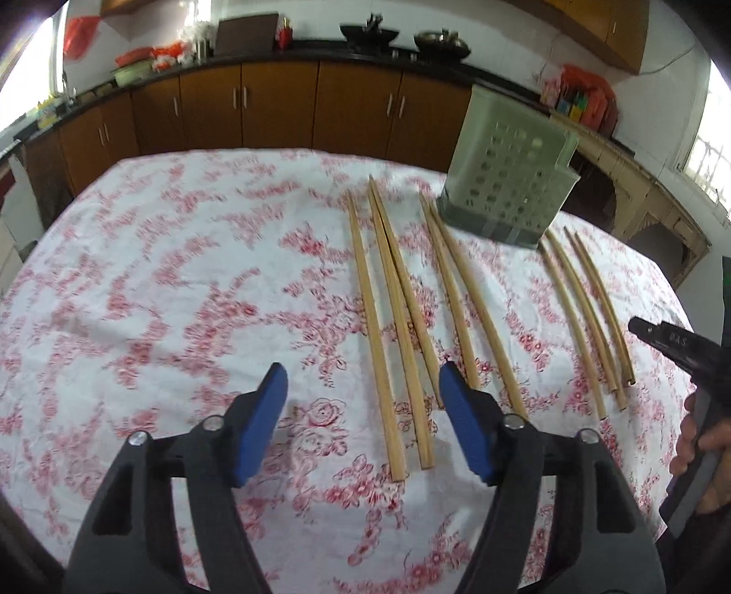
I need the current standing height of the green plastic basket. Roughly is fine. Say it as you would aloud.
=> one hundred thirty-five millimetres
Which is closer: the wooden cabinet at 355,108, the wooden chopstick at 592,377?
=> the wooden chopstick
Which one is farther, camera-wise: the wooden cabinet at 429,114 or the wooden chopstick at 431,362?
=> the wooden cabinet
